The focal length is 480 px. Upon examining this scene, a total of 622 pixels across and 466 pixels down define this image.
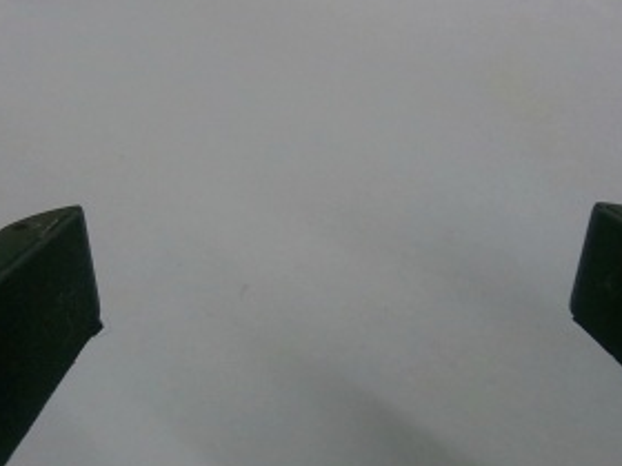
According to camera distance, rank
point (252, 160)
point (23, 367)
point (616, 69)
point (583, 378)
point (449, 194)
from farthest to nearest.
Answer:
point (616, 69) → point (252, 160) → point (449, 194) → point (583, 378) → point (23, 367)

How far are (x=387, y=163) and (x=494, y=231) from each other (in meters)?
0.055

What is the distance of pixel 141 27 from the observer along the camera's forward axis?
0.315 metres

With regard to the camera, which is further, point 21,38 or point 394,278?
point 21,38

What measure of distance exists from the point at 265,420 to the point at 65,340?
3.24 inches

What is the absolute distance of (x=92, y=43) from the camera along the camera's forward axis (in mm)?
305

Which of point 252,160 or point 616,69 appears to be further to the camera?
point 616,69

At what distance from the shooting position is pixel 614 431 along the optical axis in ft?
0.446

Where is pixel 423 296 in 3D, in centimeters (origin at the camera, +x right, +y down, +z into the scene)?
(3.9, 2.2, 16.8)

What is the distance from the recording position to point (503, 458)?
0.133 metres

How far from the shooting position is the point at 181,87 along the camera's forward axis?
0.867 ft

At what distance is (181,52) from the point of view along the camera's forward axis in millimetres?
290

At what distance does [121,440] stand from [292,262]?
0.081 metres

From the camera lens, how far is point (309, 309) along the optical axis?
16.8 cm

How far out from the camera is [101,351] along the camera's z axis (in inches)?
6.39

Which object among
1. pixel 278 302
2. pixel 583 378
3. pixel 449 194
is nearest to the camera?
pixel 583 378

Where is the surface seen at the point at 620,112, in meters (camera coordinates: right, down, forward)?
(0.141, -0.055, 0.222)

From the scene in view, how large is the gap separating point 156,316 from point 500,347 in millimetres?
116

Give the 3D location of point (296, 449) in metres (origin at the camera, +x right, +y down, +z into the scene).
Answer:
(-0.004, 0.062, 0.138)

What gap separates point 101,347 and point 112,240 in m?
0.048

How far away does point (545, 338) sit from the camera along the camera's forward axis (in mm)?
155

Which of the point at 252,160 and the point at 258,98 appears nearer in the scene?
the point at 252,160

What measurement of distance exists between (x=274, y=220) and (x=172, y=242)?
0.137ft
